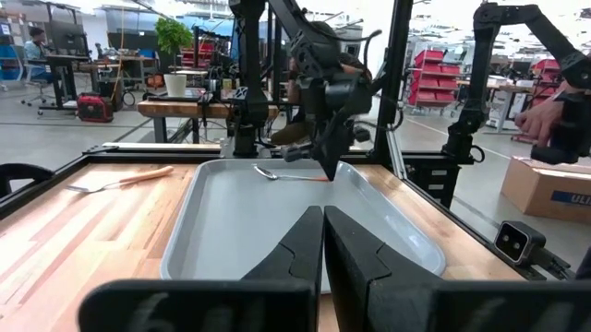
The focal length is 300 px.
After going 94 centimeters forward, am I still short of the tray located at 243,208? Reply YES or NO. NO
Determine the left-right offset of the tray located at 243,208 from the fingertips. Report lengths in cm. No need to be exact. left: 11
